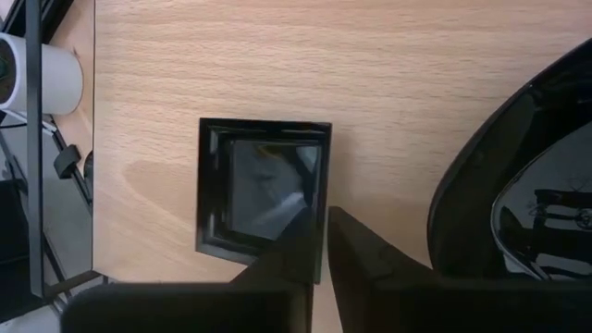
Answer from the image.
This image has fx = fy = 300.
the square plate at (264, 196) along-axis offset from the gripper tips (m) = 0.019
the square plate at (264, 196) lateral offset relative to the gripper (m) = left 0.023
